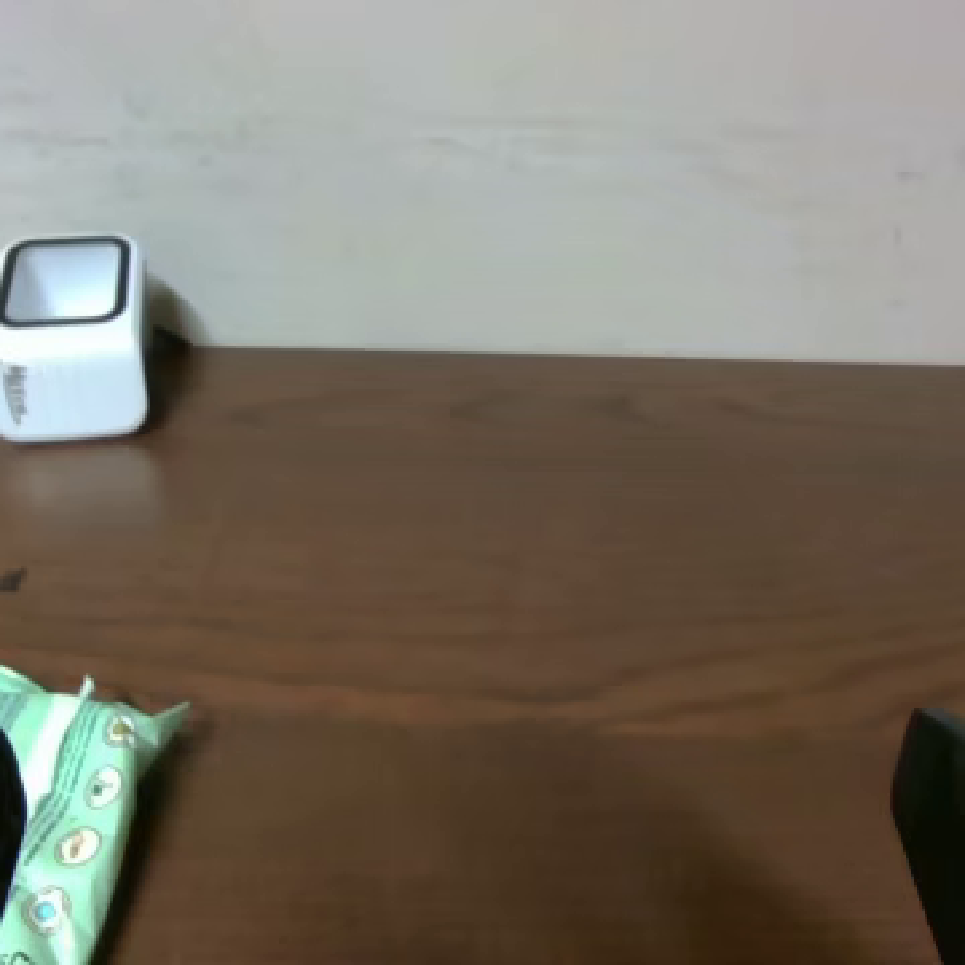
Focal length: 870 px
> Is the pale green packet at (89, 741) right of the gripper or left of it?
left
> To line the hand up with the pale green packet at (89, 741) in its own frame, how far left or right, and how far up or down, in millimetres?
left: 108 / down: 111
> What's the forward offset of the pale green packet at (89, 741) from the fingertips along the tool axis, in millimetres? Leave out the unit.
134
